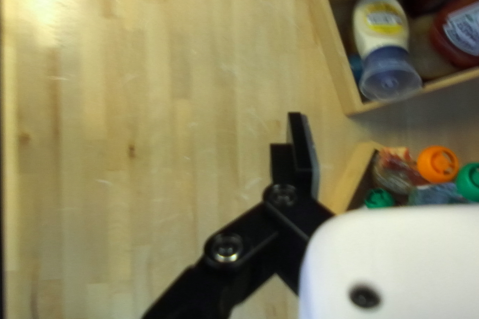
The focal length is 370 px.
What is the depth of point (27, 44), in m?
0.48
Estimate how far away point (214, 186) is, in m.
0.48
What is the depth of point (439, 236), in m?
0.07
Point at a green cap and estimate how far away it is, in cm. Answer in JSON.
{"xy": [380, 198], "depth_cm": 44.6}
